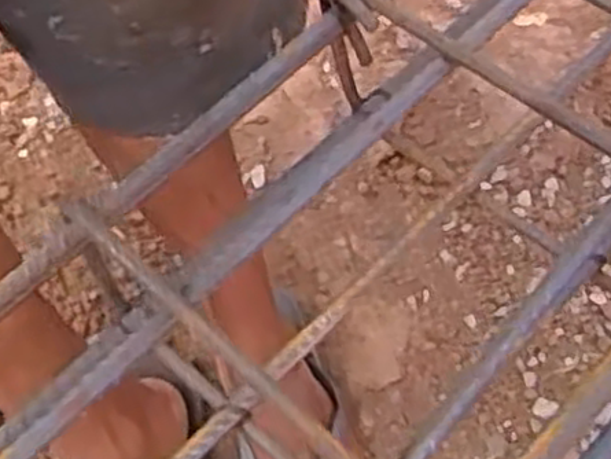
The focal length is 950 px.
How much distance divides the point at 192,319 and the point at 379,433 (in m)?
0.47

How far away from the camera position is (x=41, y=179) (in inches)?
34.74

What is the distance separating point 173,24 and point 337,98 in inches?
15.81

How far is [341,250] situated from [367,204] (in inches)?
1.93

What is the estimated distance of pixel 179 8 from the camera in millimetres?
513

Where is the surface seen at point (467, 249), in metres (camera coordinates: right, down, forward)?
(0.148, 0.018, 0.857)

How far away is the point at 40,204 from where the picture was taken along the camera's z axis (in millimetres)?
871

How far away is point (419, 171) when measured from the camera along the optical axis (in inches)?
34.49

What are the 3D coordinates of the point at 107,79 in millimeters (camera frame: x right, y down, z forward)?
(-112, -87, 574)

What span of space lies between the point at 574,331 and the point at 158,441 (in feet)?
1.19

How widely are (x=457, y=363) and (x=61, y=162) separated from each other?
0.40 m

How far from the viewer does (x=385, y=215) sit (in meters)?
0.87

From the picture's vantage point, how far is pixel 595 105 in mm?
902

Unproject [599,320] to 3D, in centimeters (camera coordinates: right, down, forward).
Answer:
(26.2, 8.2, 82.1)

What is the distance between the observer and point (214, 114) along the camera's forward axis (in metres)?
0.45

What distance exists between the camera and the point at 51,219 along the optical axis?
86.9 centimetres

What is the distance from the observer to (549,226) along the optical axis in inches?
34.08
